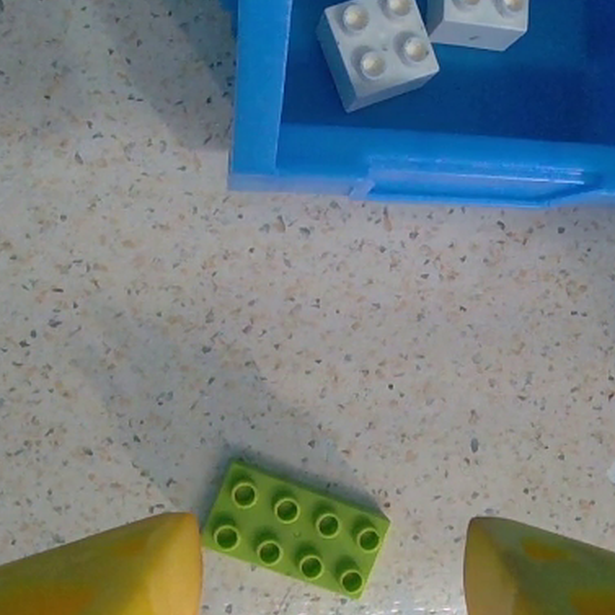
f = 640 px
I need the lime green lego at <299, 527> at the blue tray at <455, 188>. Do I move it left or right in the picture?
Right.

To head to the blue tray at <455, 188>, should the lime green lego at <299, 527> move down or up in the image?
Up.

